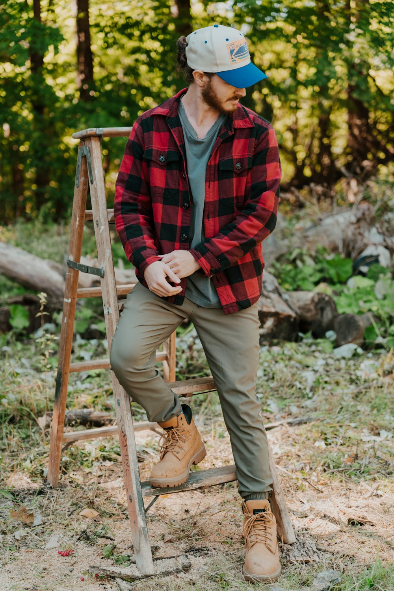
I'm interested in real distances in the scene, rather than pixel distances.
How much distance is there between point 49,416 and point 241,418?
5.25ft

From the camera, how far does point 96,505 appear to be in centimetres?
256

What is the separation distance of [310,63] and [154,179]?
4999 millimetres

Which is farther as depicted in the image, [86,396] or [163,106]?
[86,396]

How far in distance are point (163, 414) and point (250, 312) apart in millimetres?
564

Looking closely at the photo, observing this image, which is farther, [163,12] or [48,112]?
[48,112]

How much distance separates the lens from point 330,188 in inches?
364

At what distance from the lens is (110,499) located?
8.57ft

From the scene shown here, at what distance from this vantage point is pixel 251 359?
85.1 inches

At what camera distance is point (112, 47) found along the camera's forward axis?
7395 millimetres

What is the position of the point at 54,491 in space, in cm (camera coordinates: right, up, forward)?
(-74, -101, 267)

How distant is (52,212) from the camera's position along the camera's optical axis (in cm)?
873

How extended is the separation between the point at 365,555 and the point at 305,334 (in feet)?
8.36

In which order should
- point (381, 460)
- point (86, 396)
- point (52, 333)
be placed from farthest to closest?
point (52, 333) → point (86, 396) → point (381, 460)

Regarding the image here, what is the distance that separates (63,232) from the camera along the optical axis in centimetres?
681

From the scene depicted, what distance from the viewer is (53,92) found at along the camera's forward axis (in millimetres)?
7297

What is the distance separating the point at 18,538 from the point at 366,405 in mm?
2258

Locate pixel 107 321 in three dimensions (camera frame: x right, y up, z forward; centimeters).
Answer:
(-40, -12, 228)

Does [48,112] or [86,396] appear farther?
[48,112]

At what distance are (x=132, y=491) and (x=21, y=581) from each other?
54cm

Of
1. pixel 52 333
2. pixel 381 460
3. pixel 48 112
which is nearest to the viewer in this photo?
pixel 381 460

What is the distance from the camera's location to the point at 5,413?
10.9 ft

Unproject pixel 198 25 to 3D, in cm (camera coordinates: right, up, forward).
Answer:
(2, 362, 692)
